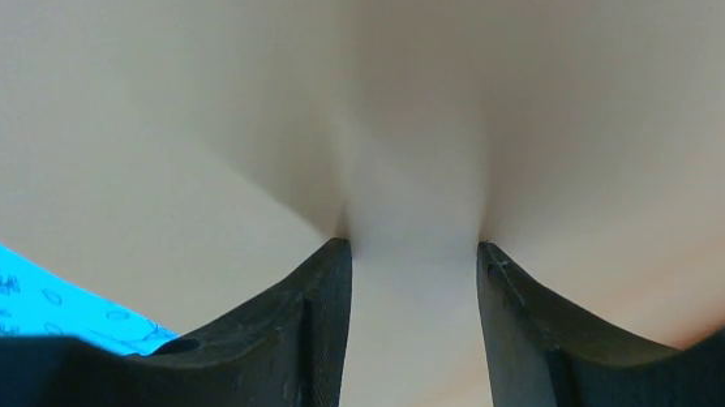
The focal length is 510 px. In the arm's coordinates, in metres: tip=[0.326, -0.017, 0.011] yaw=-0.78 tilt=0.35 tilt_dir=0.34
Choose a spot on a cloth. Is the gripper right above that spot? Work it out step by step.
Cloth: pixel (38, 304)
Where the gripper would land: (411, 242)
Error right in the picture ≈ -0.111 m
Error up in the picture ≈ -0.014 m
Picture right, in the arm's axes = (cos(yaw), sin(yaw)) = (cos(-0.78), sin(-0.78)) = (0.711, -0.703)
Picture up, in the arm's axes = (-sin(yaw), cos(yaw)) = (0.703, 0.711)
Move = error right × picture right + error up × picture up = -0.111 × (0.711, -0.703) + (-0.014) × (0.703, 0.711) = (-0.089, 0.068) m
Goal = tip + move = (0.326, -0.017) + (-0.089, 0.068) = (0.237, 0.051) m
Length of the move = √((-0.089)² + 0.068²) = 0.112 m
Lined up (within 0.02 m)? 0.112 ≥ 0.02, so no
